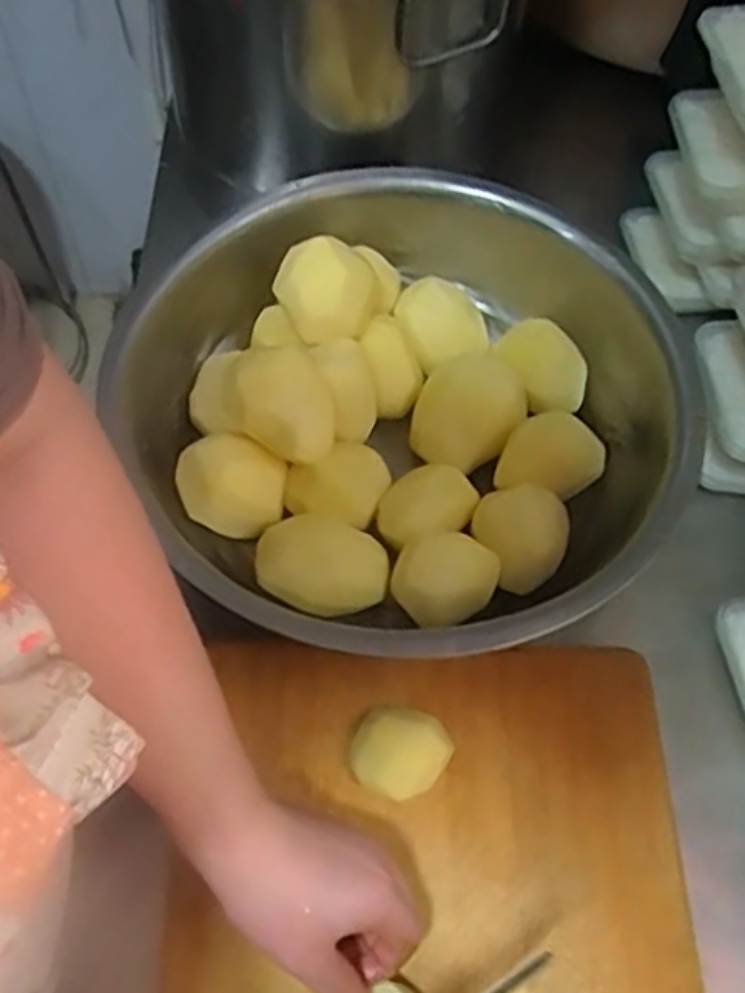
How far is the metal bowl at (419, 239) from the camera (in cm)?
61.5
